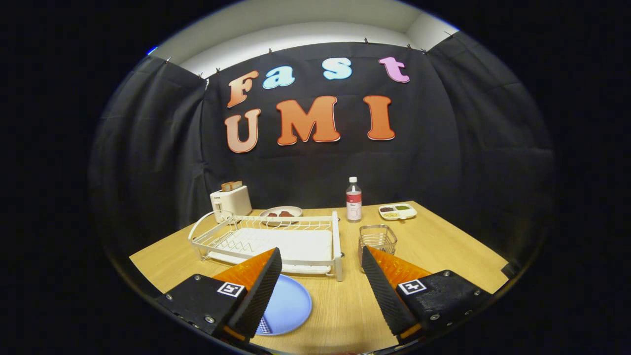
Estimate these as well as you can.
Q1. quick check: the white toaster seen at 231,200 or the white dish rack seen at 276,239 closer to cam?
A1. The white dish rack is nearer the lens.

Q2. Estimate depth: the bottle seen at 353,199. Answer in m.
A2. Maybe 0.577 m.

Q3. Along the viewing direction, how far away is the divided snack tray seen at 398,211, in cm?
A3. Around 58.6 cm.

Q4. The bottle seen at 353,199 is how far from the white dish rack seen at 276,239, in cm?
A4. I get 31.3 cm.

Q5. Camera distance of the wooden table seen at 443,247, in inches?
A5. Estimated at 11.8 in.

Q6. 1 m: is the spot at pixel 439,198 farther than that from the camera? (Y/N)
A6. N

